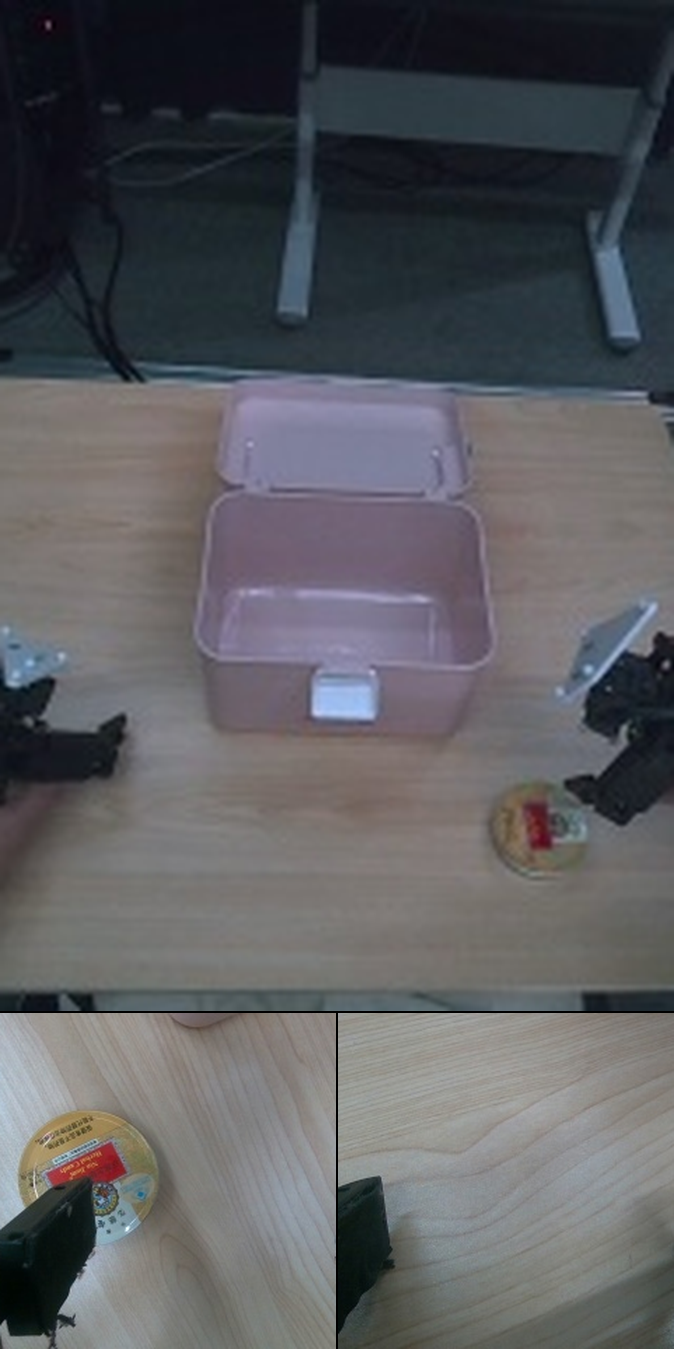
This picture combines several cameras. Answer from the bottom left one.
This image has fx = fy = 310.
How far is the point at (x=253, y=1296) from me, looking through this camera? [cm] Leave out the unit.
19.6
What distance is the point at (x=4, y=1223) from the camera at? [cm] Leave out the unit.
17.8
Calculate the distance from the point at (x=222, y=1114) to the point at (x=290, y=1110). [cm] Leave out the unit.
4.6
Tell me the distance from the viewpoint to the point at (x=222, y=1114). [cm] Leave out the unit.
18.8
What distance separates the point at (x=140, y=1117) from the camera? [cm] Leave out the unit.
18.3
